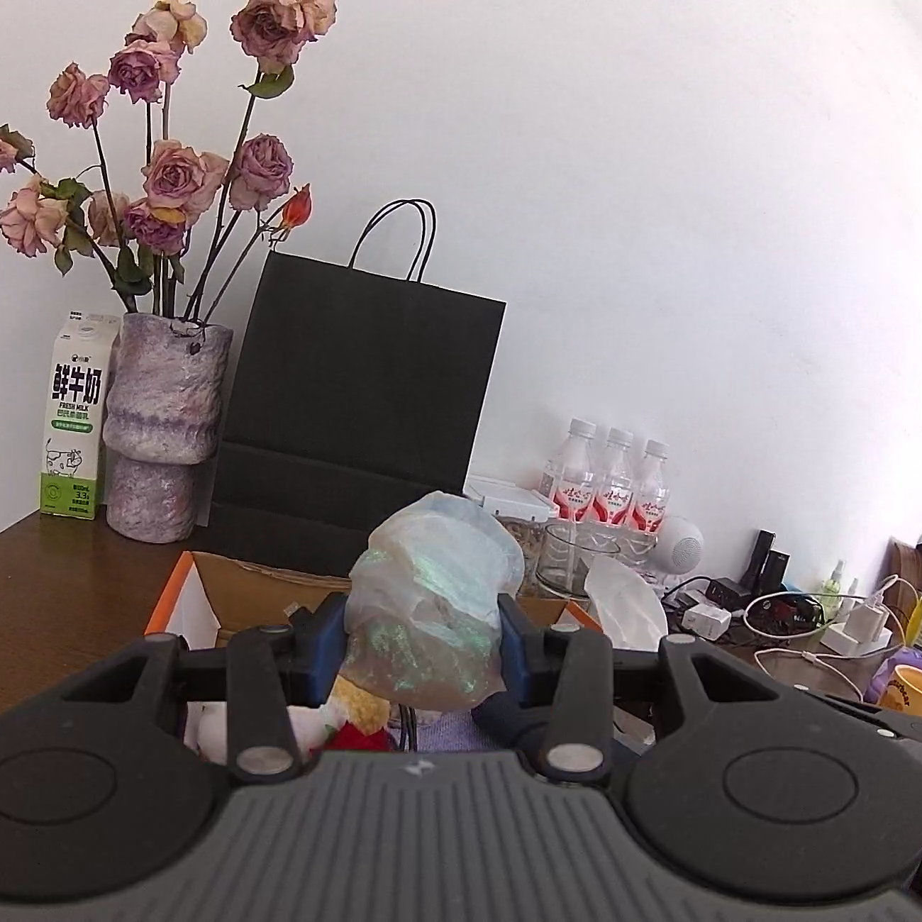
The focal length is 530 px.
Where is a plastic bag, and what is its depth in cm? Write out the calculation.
Pixel: (423, 615)
Edge pixels: (352, 586), (498, 612)
Apparent span = sqrt((498 - 352)**2 + (612 - 586)**2) = 148 px
Actual span ~ 3.8 cm
Depth = focal length * actual span / apparent span = 530 * 3.8 / 148 = 13.6 cm
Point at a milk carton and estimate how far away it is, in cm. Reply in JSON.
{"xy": [80, 363], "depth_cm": 48.4}
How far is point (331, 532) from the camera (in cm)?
54.2
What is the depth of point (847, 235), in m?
0.68
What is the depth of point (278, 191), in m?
0.42
